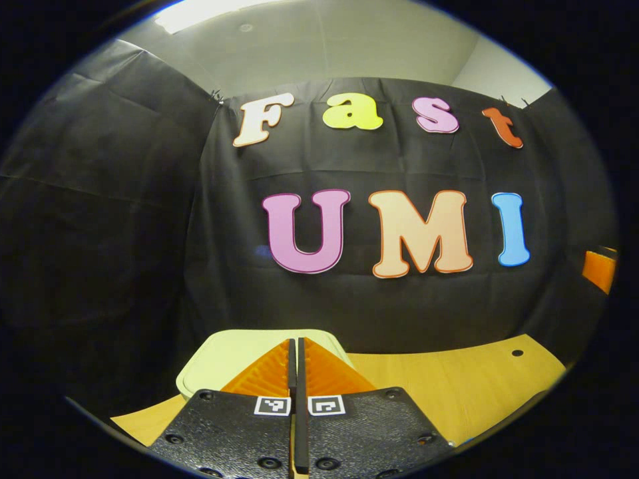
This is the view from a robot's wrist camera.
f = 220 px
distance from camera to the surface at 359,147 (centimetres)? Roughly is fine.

67

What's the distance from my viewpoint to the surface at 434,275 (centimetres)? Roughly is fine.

60

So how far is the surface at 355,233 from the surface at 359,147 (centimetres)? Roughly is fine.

34

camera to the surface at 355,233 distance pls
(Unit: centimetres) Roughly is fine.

66

